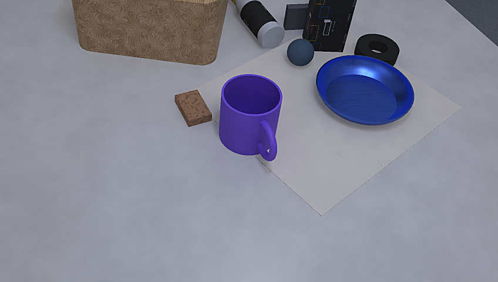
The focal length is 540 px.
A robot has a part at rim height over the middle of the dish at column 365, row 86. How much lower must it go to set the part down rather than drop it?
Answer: 0.9 inches.
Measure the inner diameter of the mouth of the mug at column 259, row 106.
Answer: 2.9 inches.
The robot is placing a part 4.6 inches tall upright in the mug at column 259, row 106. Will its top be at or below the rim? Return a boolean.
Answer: False
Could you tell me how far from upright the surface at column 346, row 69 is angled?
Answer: 48 degrees.
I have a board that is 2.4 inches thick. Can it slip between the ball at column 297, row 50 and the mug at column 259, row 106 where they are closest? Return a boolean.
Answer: True
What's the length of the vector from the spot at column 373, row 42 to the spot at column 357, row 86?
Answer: 4.1 inches.
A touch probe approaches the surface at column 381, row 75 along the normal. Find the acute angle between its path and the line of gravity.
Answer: 43 degrees.
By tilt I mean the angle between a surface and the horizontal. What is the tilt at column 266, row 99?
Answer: 90 degrees.
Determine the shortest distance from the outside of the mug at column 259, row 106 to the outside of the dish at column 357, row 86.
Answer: 3.2 inches.
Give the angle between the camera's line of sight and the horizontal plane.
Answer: 47 degrees.
